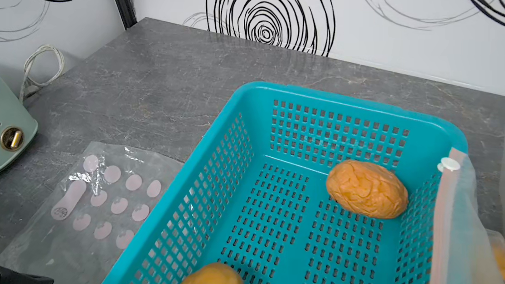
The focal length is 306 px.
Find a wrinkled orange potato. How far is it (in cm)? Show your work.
Location: (367, 190)
Edges: (361, 214), (375, 164)
Size in pixels = √((375 − 361)² + (214 − 164)²) = 52 px
True size ≈ 5.8 cm
Depth = focal length × true size / size in pixels = 306 × 5.8 / 52 = 34.1 cm
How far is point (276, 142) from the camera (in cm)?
44.6
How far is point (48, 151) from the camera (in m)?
0.542
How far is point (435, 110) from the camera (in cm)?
49.1
